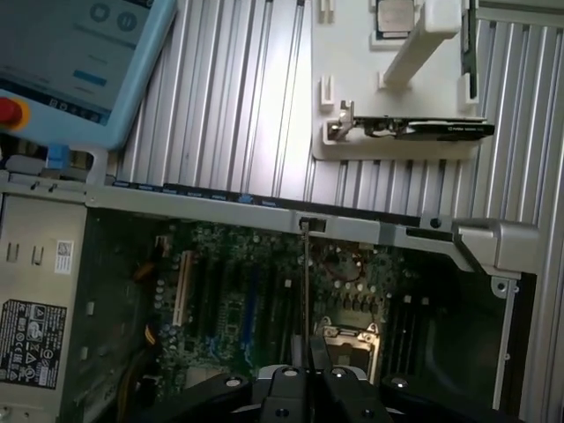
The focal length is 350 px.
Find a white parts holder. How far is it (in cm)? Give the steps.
Position in the image: (397, 78)
Edge pixels: (313, 80), (469, 80)
Apparent size = 469 - 313 = 156 px
Real size ~ 18.0 cm
Distance from the camera = focal length * real size / apparent size = 350 * 18.0 / 156 = 40.4 cm
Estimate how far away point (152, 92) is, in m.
0.433
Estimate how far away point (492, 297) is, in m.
0.276
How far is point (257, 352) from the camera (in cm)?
40.9
